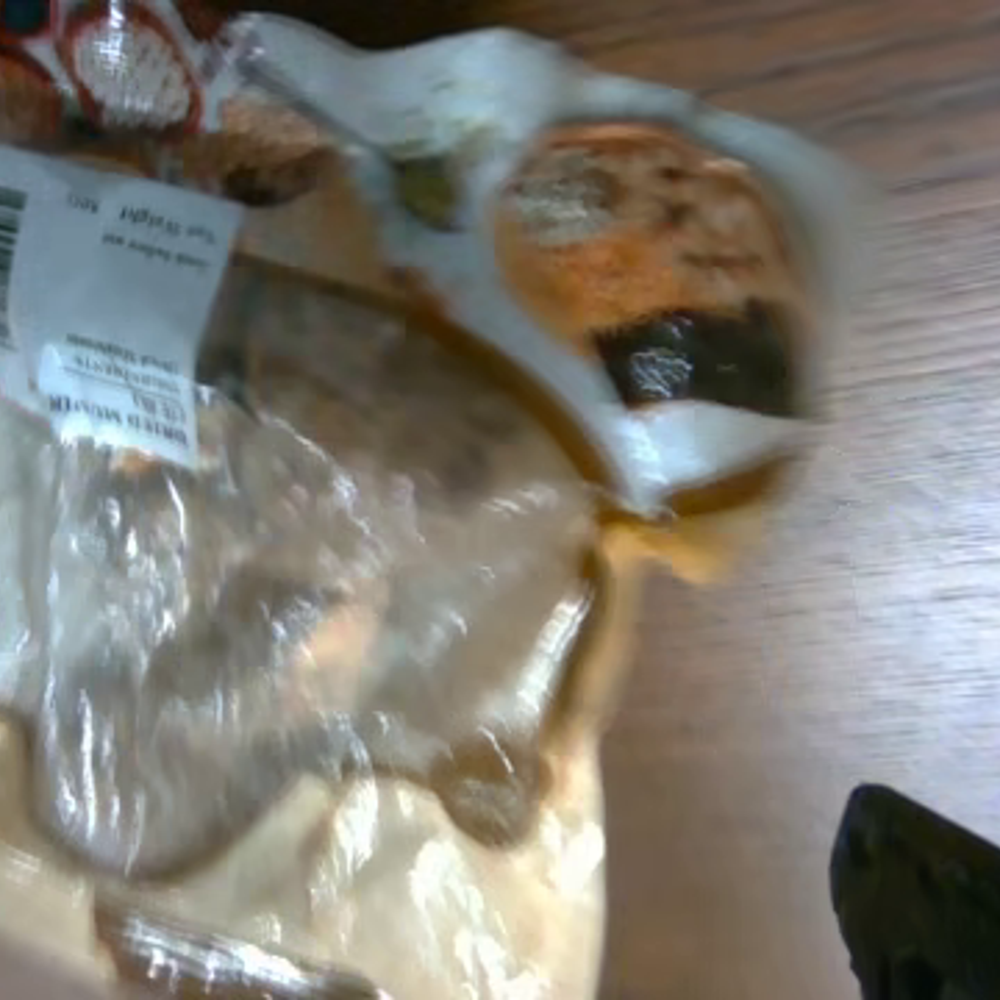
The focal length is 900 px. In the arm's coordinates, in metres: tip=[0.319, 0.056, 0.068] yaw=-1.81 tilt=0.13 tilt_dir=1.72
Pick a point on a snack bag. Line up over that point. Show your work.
Snack bag: at (268, 556)
Where the gripper would land: (434, 594)
Error right in the image: about -0.025 m
Error up in the image: about 0.003 m
Image right, in the arm's axes = (cos(yaw), sin(yaw)) = (cos(-1.81), sin(-1.81)) = (-0.237, -0.972)
Image up, in the arm's axes = (-sin(yaw), cos(yaw)) = (0.972, -0.237)
Move = error right * image right + error up * image up = -0.025 * (-0.237, -0.972) + 0.003 * (0.972, -0.237) = (0.009, 0.024) m
Goal = tip + move = (0.319, 0.056) + (0.009, 0.024) = (0.328, 0.080) m
Distance to move = sqrt(0.009^2 + 0.024^2) = 0.026 m
Lined up already (within 0.02 m)? 0.026 >= 0.02, so no
